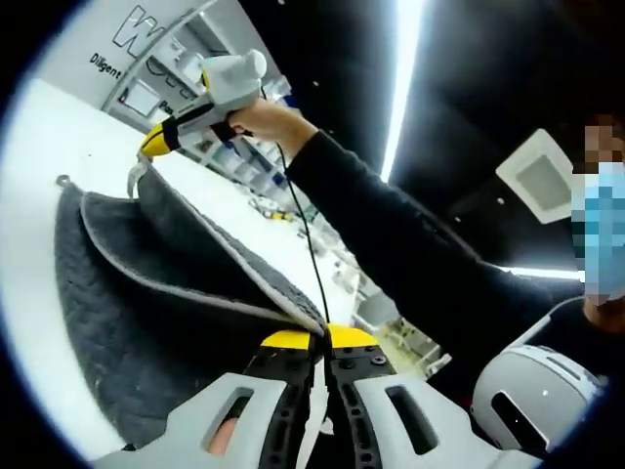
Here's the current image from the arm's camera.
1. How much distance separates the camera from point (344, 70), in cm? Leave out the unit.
232.2
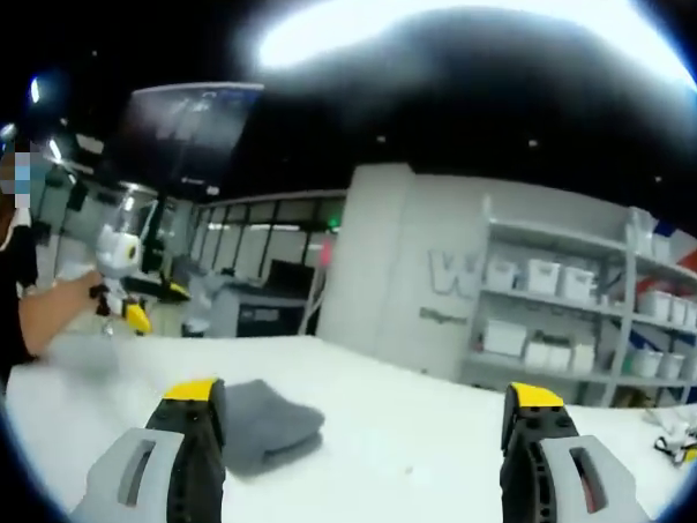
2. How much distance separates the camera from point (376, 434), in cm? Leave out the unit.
39.3
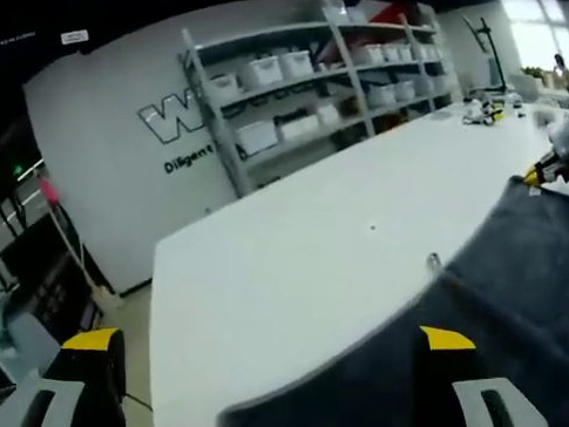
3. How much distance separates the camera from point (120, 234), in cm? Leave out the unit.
207.1
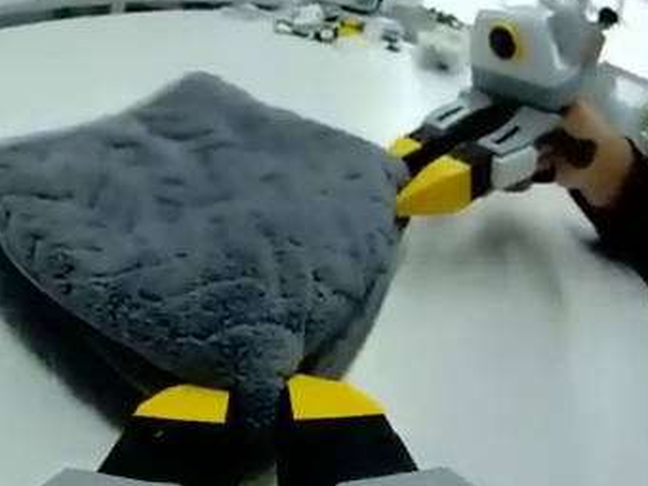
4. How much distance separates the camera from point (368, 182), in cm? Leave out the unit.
20.6
